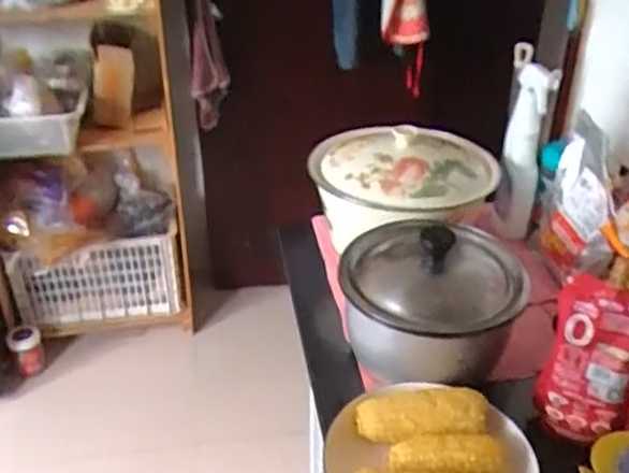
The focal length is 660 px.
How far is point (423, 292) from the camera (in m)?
0.700
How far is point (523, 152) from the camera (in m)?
0.954
